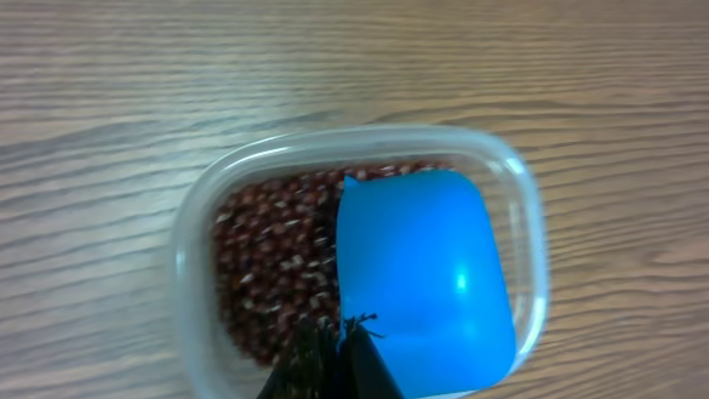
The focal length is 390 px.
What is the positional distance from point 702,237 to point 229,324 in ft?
1.177

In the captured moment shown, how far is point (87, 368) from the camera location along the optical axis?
188 millimetres

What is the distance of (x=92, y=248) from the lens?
7.43 inches

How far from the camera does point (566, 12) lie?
10.90 inches

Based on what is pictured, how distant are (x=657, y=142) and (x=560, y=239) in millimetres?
116

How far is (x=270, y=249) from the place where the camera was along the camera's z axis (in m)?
0.160

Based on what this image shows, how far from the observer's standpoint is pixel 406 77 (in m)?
0.240

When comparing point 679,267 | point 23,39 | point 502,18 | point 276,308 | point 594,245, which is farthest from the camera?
point 679,267

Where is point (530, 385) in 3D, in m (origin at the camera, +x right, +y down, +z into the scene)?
(0.117, 0.124, 0.265)

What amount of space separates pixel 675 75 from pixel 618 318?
19.1 cm

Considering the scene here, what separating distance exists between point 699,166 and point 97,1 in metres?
0.425

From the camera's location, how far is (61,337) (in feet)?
0.605

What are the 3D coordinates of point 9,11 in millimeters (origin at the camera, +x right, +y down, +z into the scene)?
(-164, -89, 180)

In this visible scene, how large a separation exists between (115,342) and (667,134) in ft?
1.294

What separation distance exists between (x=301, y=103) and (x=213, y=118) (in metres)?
0.048

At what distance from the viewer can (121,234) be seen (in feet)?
0.633

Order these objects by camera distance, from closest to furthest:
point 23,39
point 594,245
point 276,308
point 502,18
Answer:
point 276,308
point 23,39
point 502,18
point 594,245

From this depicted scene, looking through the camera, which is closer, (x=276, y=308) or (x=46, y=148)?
(x=276, y=308)

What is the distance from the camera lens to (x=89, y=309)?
0.188 meters

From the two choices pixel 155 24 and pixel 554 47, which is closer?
pixel 155 24

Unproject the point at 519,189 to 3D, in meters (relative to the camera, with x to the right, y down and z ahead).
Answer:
(0.074, -0.004, 0.179)

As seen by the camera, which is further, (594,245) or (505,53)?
(594,245)

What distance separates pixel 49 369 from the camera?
0.599 ft
